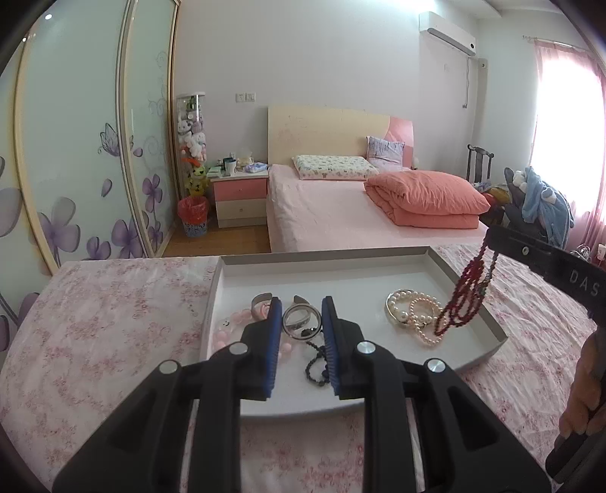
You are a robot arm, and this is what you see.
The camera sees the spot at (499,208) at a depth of 162.5 centimeters.
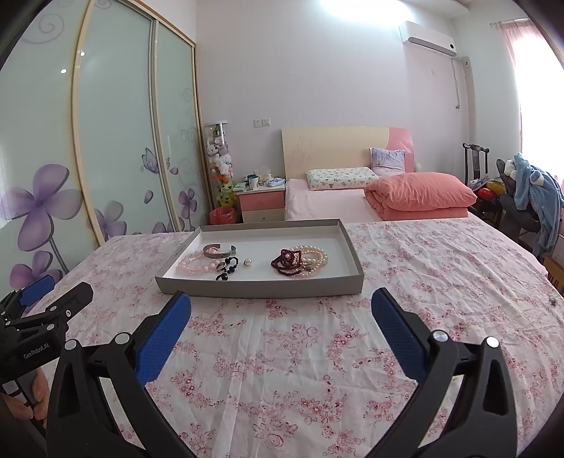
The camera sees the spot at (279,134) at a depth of 213.9 centimeters.
